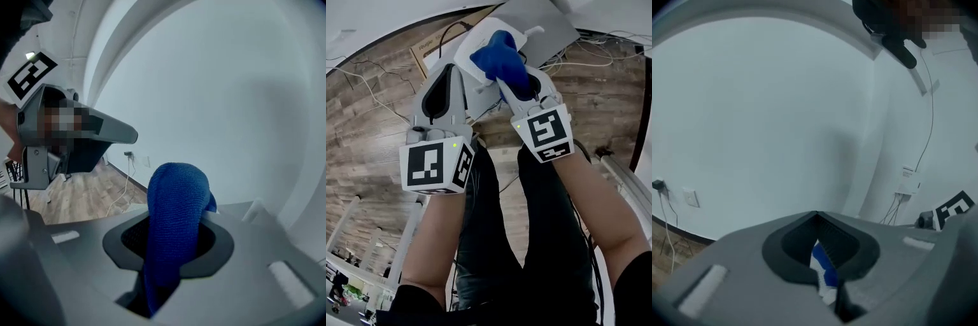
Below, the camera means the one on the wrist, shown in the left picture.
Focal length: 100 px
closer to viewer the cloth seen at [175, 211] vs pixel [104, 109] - The cloth seen at [175, 211].
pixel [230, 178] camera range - 32.8 cm.
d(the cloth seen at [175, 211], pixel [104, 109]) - 165.3 cm.
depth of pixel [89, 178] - 136.3 cm.
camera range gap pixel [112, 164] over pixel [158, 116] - 114.8 cm.
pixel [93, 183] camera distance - 120.2 cm.
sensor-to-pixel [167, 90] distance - 40.0 cm.
